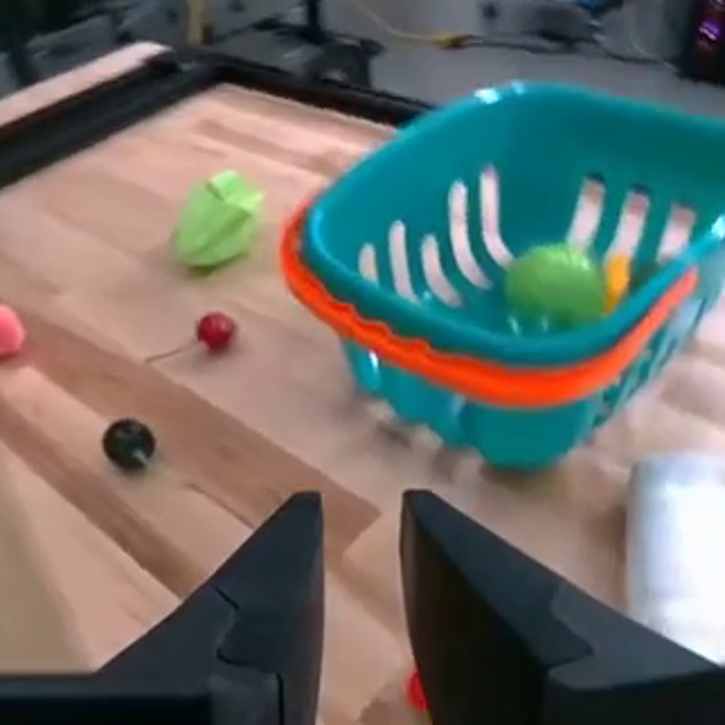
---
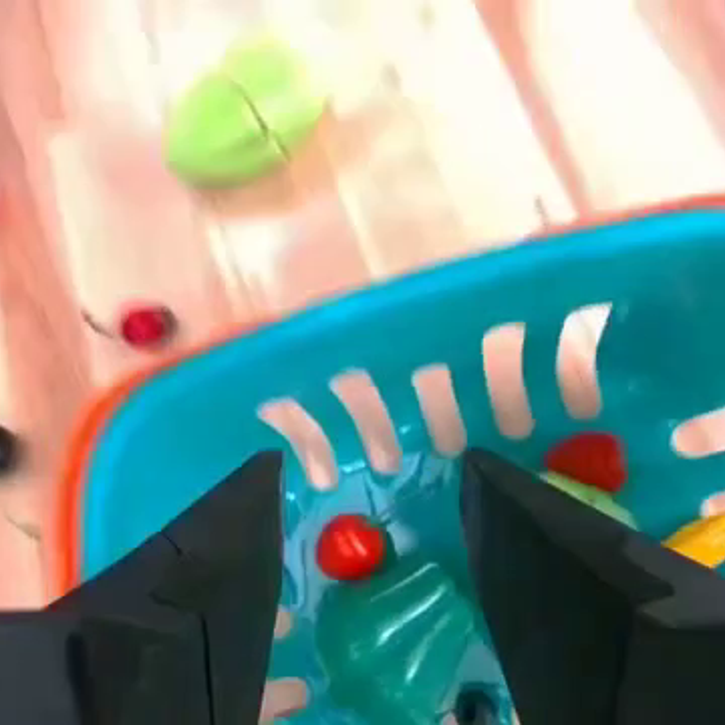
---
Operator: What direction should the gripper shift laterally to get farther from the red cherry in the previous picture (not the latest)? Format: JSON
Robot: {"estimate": "right"}
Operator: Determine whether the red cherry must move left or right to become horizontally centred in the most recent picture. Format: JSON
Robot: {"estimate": "left"}
